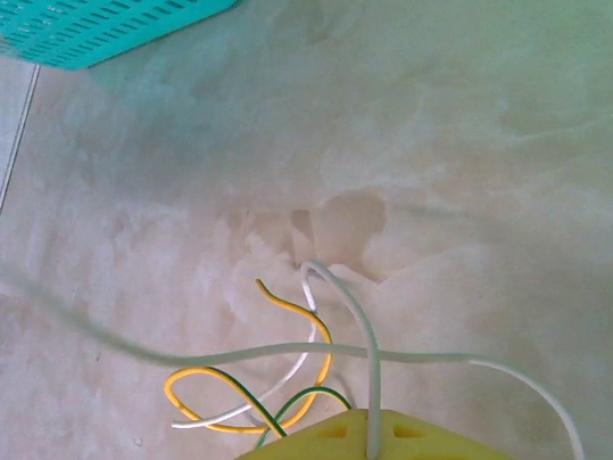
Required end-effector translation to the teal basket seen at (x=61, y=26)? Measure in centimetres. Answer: Left by 15.2 centimetres, up by 8.3 centimetres, forward by 18.4 centimetres
